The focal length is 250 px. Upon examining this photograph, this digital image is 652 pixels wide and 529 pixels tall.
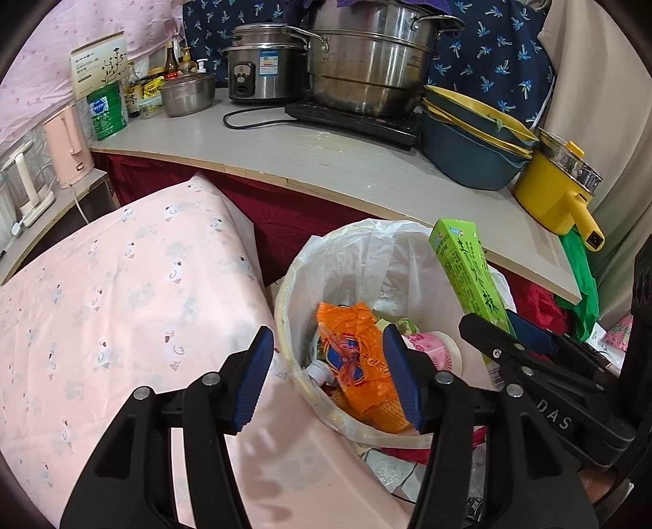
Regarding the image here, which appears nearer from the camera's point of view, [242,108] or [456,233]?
[456,233]

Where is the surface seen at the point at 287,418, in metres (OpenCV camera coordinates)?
(-0.029, 0.115, 0.158)

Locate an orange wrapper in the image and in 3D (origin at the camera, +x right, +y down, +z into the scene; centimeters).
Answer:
[358,350], at (3.6, 9.7, 27.0)

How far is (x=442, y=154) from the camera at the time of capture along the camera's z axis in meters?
0.372

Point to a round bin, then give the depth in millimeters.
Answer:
[285, 293], 217 millimeters

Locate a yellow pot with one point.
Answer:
(550, 191)

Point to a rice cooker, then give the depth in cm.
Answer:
(261, 69), 48.7 cm

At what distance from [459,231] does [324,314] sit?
181mm

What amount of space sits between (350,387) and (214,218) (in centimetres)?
26.6

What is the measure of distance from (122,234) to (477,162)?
54.8 cm

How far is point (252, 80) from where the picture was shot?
506 millimetres

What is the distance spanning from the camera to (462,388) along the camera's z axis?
64mm

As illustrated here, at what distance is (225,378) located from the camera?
0.072 metres

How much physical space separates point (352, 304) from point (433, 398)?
0.310 m

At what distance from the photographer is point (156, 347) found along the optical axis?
18.2cm

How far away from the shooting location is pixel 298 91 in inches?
23.28

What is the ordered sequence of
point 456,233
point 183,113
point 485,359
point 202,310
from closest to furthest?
point 485,359, point 456,233, point 202,310, point 183,113

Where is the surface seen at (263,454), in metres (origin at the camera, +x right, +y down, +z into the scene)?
(-0.046, 0.138, 0.138)

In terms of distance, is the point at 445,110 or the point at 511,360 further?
the point at 445,110

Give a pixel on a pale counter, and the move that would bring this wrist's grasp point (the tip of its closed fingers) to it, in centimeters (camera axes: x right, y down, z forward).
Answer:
(285, 154), offset (-6.6, -20.9, 23.9)

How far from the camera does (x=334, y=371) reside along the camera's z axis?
0.277 metres

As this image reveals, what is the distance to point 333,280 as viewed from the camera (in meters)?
0.319

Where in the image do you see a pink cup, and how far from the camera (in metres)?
(432, 346), 0.284 metres
